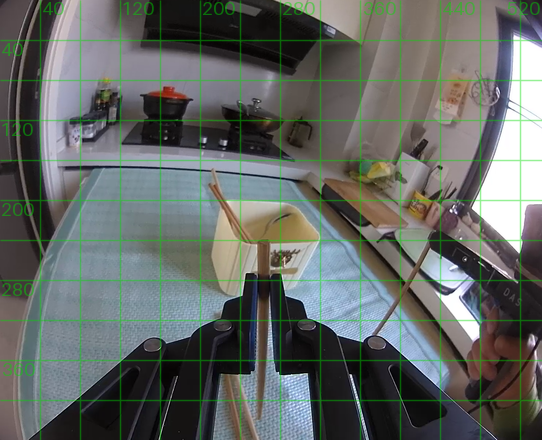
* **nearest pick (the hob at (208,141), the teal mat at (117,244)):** The teal mat
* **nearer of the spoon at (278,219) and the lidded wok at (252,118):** The spoon
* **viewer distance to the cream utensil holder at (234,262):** 34 cm
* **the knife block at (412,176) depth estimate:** 92 cm
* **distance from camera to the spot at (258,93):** 122 cm
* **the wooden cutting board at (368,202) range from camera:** 78 cm
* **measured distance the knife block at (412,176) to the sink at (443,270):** 55 cm
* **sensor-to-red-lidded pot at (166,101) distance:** 77 cm
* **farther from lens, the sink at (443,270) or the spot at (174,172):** The spot at (174,172)
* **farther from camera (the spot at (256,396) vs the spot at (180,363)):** The spot at (256,396)
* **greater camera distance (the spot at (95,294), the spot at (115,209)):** The spot at (115,209)
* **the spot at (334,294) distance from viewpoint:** 47 cm
